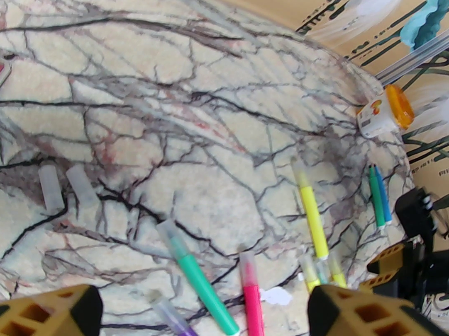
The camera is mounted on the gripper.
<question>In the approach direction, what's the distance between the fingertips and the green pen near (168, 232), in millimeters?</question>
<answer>Roughly 124 mm ahead of the tips.</answer>
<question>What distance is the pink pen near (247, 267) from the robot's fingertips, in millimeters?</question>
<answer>About 182 mm from the pink pen near (247, 267).</answer>
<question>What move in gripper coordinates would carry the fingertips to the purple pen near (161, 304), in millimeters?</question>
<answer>Move the gripper 29 mm left, 117 mm down and 74 mm forward.</answer>
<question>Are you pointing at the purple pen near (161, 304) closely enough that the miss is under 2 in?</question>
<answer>No.</answer>
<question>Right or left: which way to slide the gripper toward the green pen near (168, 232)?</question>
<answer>Looks like left.</answer>
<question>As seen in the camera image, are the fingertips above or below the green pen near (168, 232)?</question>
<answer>In the camera image, the fingertips are below the green pen near (168, 232).</answer>
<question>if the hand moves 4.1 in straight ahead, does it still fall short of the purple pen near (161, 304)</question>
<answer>No.</answer>
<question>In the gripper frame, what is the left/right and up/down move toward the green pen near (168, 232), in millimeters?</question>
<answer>To line the gripper up with the green pen near (168, 232) in its own frame, it should move 22 mm left and 76 mm down.</answer>
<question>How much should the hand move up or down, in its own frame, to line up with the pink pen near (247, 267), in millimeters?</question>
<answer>For the arm to point straight at the pink pen near (247, 267), its up/down shift in the gripper's frame is 125 mm down.</answer>
